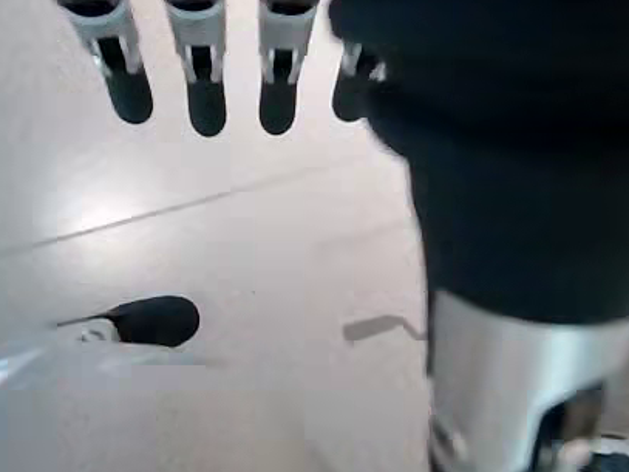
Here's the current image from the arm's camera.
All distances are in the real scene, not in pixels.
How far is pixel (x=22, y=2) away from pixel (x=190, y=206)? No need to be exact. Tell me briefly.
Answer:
Straight-line distance, pixel (x=22, y=2) to pixel (x=190, y=206): 330 mm.
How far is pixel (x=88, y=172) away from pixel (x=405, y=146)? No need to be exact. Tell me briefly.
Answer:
Straight-line distance, pixel (x=88, y=172) to pixel (x=405, y=146): 619 mm.
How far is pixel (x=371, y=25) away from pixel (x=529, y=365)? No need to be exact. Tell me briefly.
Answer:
Straight-line distance, pixel (x=371, y=25) to pixel (x=529, y=365): 53 mm.
